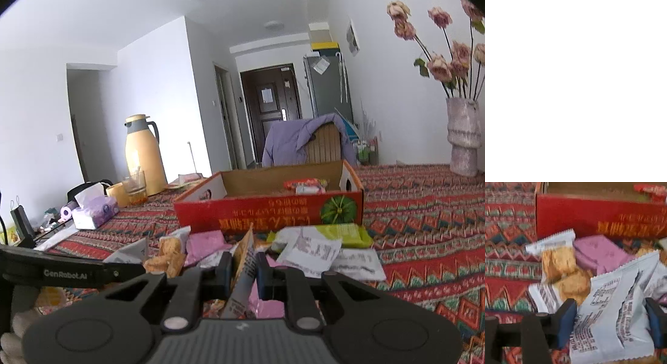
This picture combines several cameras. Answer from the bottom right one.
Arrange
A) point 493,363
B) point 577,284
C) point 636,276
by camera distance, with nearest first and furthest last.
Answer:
1. point 493,363
2. point 636,276
3. point 577,284

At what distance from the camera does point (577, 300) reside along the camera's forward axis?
8.64 inches

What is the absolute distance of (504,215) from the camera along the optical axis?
1.300 feet

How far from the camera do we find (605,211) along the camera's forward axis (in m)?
0.32

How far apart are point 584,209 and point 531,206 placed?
158 millimetres

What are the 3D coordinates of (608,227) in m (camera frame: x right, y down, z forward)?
(0.047, -0.066, 0.340)

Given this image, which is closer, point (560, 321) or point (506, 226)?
point (560, 321)

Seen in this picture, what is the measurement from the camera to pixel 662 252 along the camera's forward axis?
302 mm

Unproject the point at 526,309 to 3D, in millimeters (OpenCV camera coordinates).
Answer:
(-52, 39, 242)

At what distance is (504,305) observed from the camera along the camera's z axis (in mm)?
244

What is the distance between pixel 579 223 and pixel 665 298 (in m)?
0.16

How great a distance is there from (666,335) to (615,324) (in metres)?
0.04

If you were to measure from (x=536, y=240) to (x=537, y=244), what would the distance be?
0.06m

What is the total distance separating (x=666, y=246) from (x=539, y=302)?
0.677 feet

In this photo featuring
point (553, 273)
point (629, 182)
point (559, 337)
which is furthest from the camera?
point (629, 182)

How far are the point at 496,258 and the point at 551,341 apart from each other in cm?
22.9

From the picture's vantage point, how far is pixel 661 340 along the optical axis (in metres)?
0.10

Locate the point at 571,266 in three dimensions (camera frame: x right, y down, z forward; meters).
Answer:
(-0.005, -0.007, 0.261)

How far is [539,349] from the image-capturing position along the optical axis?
0.08 metres

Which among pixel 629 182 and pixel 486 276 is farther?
pixel 629 182

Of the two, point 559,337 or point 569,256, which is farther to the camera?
point 569,256

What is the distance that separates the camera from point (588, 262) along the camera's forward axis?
0.28 m

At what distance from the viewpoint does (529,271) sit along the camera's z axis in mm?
290
